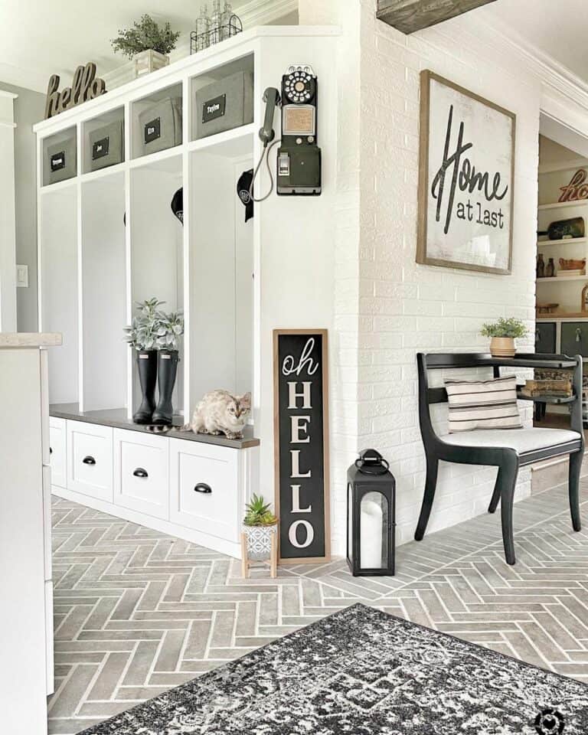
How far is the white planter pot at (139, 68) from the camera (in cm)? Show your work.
Opposite edges: (104, 83), (168, 55)
Actual size ≈ 41.1 cm
Size in the image = √((168 − 104)² + (83 − 55)²) = 70 px
Focal length ≈ 670 px
Distance from the camera = focal length × actual size / size in the image = 670 × 41.1 / 70 = 393.4 cm
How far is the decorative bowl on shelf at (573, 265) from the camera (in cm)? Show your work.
Opposite edges: (558, 264), (585, 265)
Actual size ≈ 29.4 cm
Size in the image = √((585 − 558)² + (265 − 264)²) = 27 px
Distance from the camera = focal length × actual size / size in the image = 670 × 29.4 / 27 = 729.6 cm
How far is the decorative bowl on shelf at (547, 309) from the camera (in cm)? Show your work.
Opposite edges: (536, 309), (558, 307)
Actual size ≈ 25.8 cm
Size in the image = √((558 − 536)² + (309 − 307)²) = 22 px
Distance from the camera = focal length × actual size / size in the image = 670 × 25.8 / 22 = 785.7 cm
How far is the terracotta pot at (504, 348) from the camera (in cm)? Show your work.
Opposite edges: (489, 347), (516, 347)
Actual size ≈ 15.1 cm
Size in the image = 516 − 489 = 27 px
Distance from the camera = focal length × actual size / size in the image = 670 × 15.1 / 27 = 374.7 cm
